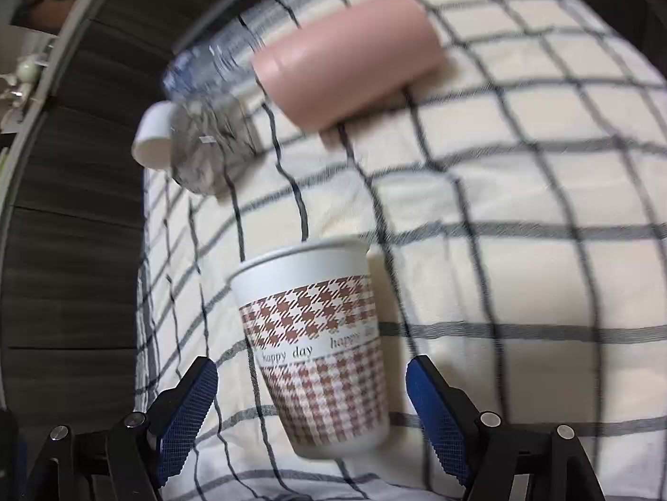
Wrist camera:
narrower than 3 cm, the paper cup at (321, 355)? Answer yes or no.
No.
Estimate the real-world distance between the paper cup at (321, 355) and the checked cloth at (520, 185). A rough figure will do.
About 13 cm.
